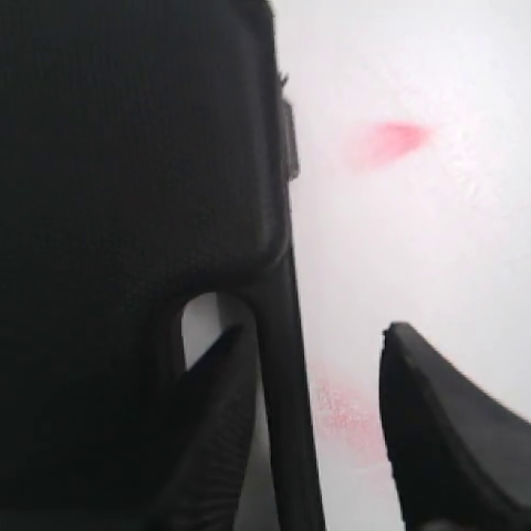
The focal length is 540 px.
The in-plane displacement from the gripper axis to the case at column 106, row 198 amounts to 5.2 cm left and 3.5 cm up.
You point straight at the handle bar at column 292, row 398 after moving 0.8 cm left and 2.5 cm down.
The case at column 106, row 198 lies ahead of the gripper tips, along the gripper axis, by 2.7 cm.
